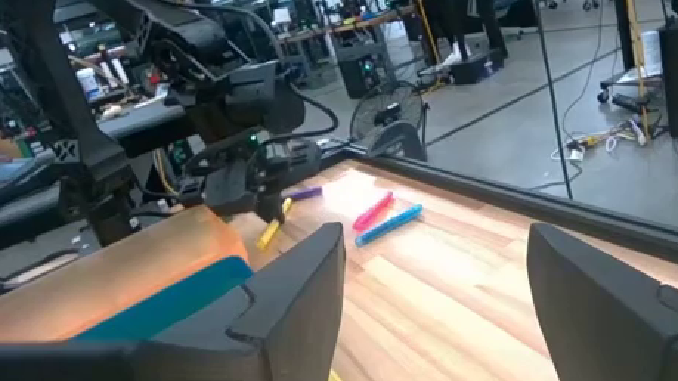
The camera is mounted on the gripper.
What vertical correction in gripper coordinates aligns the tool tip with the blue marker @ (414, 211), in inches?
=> down 8 in
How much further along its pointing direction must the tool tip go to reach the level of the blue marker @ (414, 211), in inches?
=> 16 in
